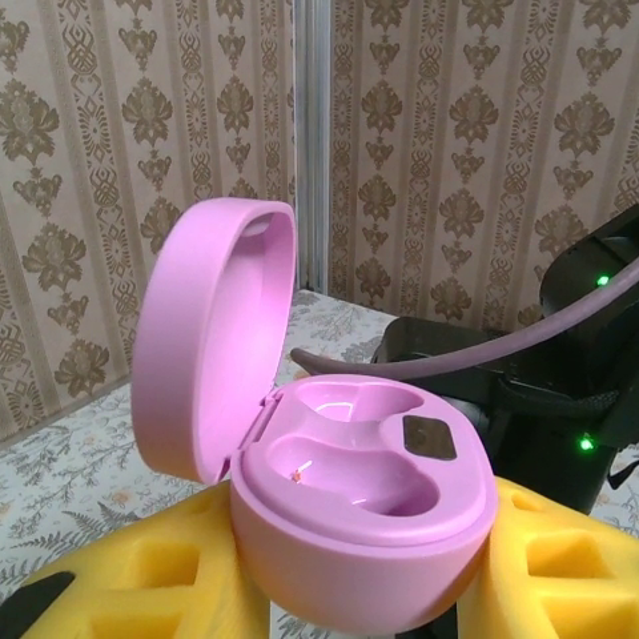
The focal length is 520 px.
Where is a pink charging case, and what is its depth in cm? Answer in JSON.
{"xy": [365, 491], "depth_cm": 7.9}
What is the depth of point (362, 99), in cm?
76.9
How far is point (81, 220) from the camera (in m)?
0.560
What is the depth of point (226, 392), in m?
0.091
